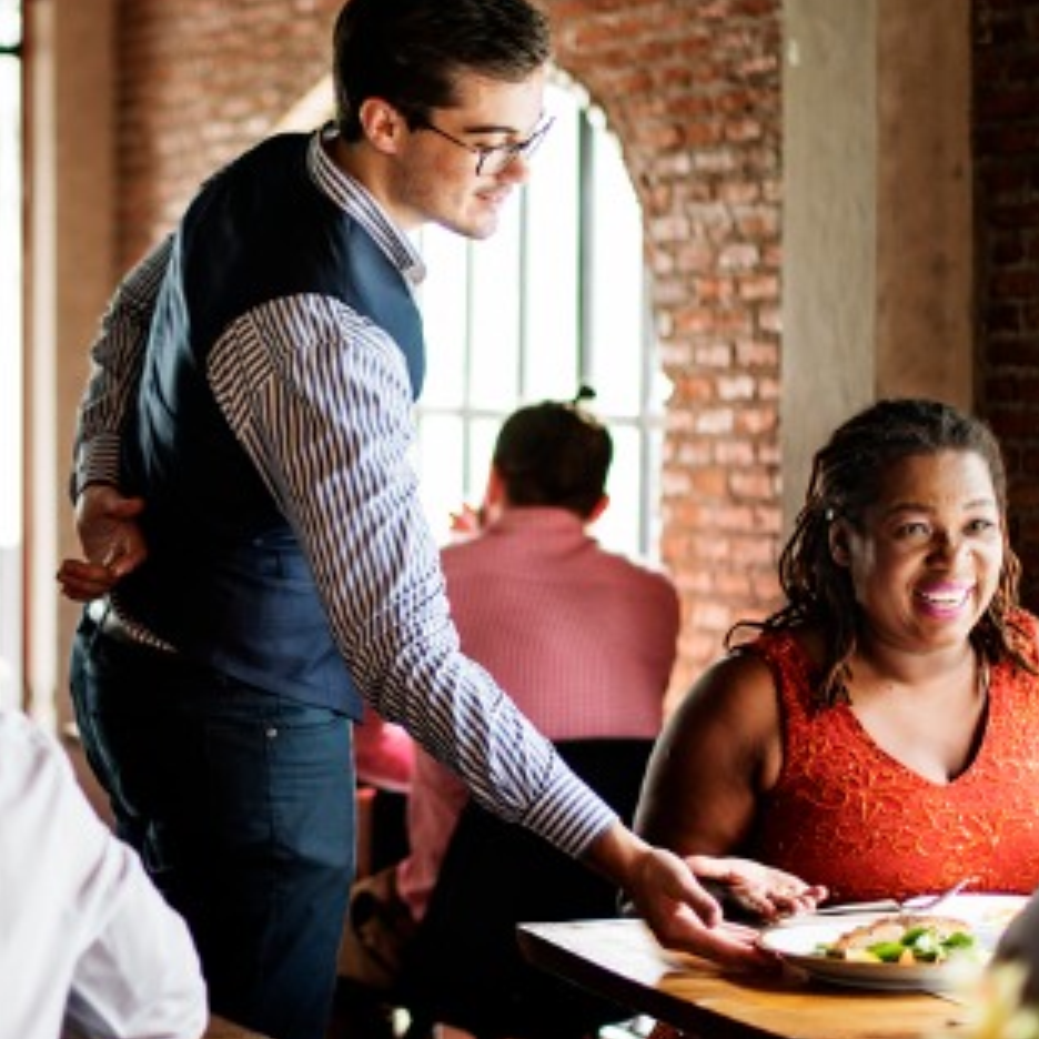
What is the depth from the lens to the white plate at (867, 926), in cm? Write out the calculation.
Edge pixels: (762, 939), (1023, 909)
Physical size across the view ~ 27.2 cm
Size in the image = sqrt((1023 - 762)**2 + (939 - 909)**2) = 263 px
Focal length ~ 3270 px
Distance = focal length * physical size / size in the image = 3270 * 27.2 / 263 = 338.2 cm
